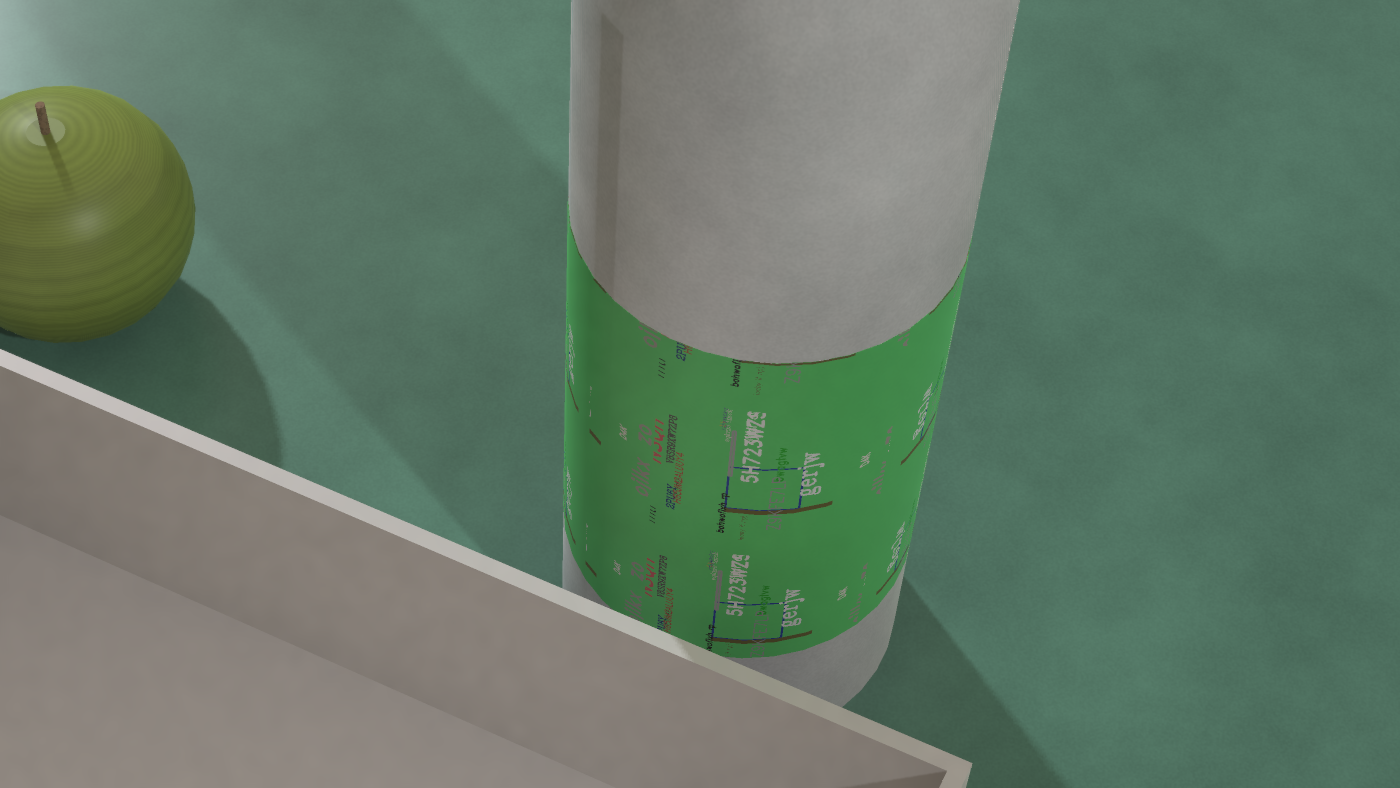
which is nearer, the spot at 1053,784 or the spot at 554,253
spot at 1053,784
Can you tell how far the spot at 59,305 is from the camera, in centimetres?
68.8
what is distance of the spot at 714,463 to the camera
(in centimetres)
56.6
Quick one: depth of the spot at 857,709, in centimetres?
66.6
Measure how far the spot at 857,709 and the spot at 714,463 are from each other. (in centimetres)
12.6
